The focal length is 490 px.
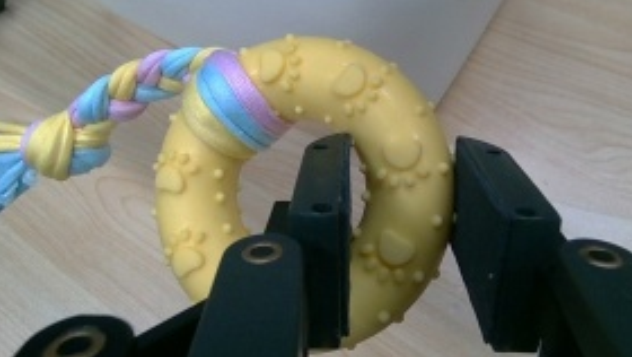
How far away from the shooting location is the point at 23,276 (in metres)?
0.270

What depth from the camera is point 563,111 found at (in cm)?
24.9

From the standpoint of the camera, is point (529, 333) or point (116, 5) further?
point (116, 5)

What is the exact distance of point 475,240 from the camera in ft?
0.284

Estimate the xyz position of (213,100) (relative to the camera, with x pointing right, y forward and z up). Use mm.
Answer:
(-21, 103, 16)

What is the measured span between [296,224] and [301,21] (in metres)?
0.122

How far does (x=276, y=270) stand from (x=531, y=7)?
0.275 meters

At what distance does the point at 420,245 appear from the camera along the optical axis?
0.315ft

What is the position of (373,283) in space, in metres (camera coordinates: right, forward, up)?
(0.012, 0.099, -0.021)

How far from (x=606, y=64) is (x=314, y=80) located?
0.228 meters

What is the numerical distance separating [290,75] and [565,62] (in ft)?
0.722

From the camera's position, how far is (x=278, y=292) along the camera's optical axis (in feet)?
0.211

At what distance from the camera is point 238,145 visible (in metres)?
0.110

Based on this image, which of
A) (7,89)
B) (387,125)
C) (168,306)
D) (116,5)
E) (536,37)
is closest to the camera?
(387,125)

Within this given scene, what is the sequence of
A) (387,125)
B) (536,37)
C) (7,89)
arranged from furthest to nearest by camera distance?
(7,89) > (536,37) > (387,125)

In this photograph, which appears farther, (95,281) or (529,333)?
(95,281)

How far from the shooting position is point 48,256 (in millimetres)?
272

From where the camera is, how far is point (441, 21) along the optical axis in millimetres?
183

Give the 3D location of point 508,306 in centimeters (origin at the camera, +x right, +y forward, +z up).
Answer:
(3.1, 7.7, -2.1)

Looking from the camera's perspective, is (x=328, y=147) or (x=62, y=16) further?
(x=62, y=16)

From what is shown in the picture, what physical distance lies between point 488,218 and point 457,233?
0.019 meters

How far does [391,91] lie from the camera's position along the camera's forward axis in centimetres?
9.8

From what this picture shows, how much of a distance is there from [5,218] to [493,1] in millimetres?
288
